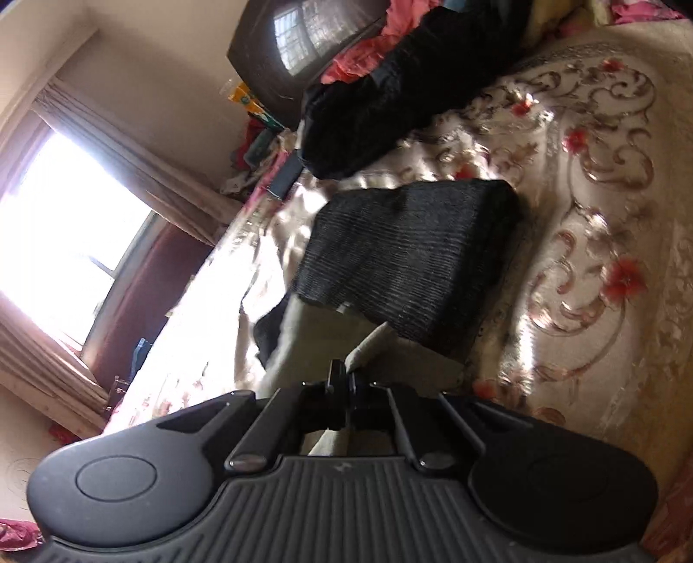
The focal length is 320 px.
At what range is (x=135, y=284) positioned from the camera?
194.4 cm

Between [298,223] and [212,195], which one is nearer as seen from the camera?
[298,223]

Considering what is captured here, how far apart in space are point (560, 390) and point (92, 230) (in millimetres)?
2821

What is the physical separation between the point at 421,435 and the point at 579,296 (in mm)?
131

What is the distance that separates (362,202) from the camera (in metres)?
0.318

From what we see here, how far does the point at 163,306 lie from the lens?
2.011 m

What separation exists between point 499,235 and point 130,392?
4.943 feet

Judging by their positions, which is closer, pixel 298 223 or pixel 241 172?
pixel 298 223

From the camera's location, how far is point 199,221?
6.528ft

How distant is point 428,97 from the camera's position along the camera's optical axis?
12.87 inches

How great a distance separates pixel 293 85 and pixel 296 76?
0.073 m

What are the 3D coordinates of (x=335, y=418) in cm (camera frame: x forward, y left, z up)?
(9.2, 0.2, -3.8)

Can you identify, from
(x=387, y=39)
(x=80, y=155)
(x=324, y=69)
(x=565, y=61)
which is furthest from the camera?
(x=80, y=155)

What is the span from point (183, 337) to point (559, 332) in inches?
33.33

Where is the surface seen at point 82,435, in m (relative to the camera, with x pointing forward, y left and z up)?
(1.701, 2.001, -1.099)

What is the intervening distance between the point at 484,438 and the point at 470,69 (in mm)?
390

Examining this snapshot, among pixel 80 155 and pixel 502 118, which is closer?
pixel 502 118

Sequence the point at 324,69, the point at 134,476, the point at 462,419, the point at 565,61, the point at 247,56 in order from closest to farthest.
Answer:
the point at 134,476, the point at 462,419, the point at 565,61, the point at 324,69, the point at 247,56

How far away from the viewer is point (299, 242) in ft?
1.470

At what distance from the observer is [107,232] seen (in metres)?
2.019

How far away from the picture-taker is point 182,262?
203.9cm

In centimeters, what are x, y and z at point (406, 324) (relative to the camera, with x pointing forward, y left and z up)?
(21.2, -4.2, -2.1)

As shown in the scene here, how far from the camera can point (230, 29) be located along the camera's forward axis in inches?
41.86
